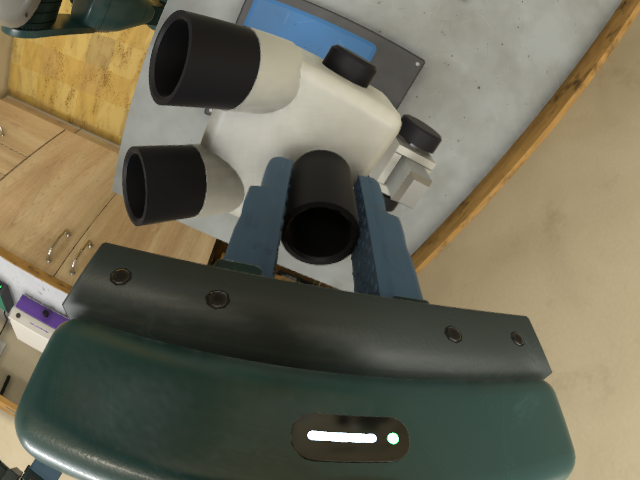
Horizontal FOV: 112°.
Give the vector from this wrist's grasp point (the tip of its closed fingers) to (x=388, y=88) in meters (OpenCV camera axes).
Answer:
(0.092, -0.180, 0.253)

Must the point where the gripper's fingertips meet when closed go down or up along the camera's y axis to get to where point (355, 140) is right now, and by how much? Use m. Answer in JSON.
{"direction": "up", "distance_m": 0.020}

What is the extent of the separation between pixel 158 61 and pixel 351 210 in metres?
0.099

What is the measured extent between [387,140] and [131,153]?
4.72 inches

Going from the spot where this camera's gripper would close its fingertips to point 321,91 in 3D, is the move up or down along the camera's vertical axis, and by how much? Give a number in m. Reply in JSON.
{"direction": "up", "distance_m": 0.038}

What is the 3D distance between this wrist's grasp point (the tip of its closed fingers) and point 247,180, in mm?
38

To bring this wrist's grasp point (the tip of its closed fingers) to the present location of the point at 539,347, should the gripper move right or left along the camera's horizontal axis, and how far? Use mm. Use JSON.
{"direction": "right", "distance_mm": 56}

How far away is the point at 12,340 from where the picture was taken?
83.8cm

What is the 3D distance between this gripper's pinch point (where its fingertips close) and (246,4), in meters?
0.337

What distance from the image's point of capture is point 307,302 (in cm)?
6.4

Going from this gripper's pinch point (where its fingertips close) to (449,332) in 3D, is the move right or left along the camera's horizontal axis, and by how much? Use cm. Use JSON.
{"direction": "right", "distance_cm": 2.8}

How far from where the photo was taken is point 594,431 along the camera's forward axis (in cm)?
58.7

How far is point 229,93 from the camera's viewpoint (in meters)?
0.110

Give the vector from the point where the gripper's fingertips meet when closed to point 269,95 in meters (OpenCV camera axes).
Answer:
(-0.021, -0.033, -0.028)

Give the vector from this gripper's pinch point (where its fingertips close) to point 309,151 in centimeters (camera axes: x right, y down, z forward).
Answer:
(-0.5, -1.6, -0.2)

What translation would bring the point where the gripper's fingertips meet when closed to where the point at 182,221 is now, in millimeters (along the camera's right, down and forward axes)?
(-254, -9, 415)

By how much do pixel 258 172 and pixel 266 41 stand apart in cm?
6.4

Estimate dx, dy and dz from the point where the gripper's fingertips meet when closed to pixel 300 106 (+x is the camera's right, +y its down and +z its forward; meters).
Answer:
(-0.009, -0.033, -0.016)

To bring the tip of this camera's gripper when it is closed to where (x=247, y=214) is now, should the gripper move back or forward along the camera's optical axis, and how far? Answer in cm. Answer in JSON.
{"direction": "back", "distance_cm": 4.8}

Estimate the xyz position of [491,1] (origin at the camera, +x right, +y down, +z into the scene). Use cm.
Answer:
(23.8, -33.2, 32.5)
